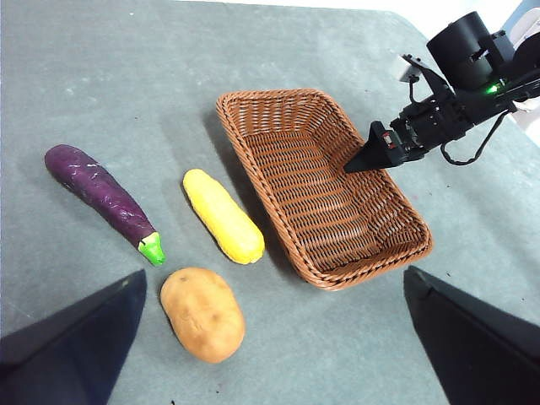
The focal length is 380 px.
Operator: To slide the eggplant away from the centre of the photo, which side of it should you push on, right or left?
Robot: right
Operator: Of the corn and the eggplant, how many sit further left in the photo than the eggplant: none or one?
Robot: none
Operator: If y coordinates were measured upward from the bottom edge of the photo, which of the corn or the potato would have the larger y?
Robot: the corn
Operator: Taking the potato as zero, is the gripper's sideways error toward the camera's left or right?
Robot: right
